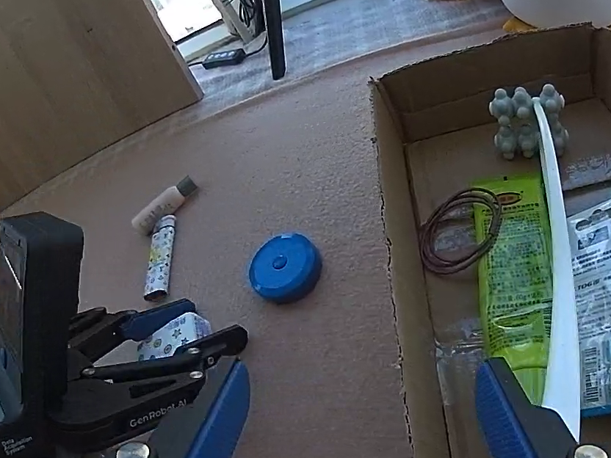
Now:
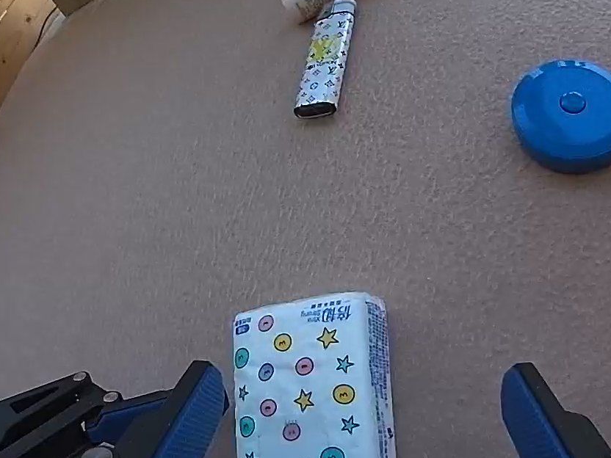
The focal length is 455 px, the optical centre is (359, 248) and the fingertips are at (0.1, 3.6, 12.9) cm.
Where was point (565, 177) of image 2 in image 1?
[285, 306]
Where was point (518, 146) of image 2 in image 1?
[257, 295]
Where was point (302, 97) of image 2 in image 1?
[147, 288]
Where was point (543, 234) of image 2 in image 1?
[272, 342]
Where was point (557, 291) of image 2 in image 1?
[282, 371]
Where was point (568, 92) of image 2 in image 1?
[276, 256]
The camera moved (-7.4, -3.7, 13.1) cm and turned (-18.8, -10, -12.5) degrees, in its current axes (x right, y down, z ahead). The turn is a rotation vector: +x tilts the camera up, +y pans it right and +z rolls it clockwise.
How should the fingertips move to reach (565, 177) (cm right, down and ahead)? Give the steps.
Match in image 1: (285, 306)
Lens distortion: too large to triangulate
Depth ≈ 16.0 cm
Right of the camera ≈ 7.9 cm
Down from the camera ≈ -2.7 cm
Offset = (right, down, depth) − fingertips = (7.9, -2.7, 16.0) − (0.1, 3.6, 12.9) = (7.8, -6.3, 3.1) cm
Between the fingers? no
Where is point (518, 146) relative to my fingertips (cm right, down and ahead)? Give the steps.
Match in image 1: (257, 295)
Lens distortion: too large to triangulate
Depth ≈ 17.3 cm
Right of the camera ≈ 6.4 cm
Down from the camera ≈ -4.1 cm
Offset = (right, down, depth) − fingertips = (6.4, -4.1, 17.3) − (0.1, 3.6, 12.9) = (6.3, -7.7, 4.4) cm
Between the fingers? no
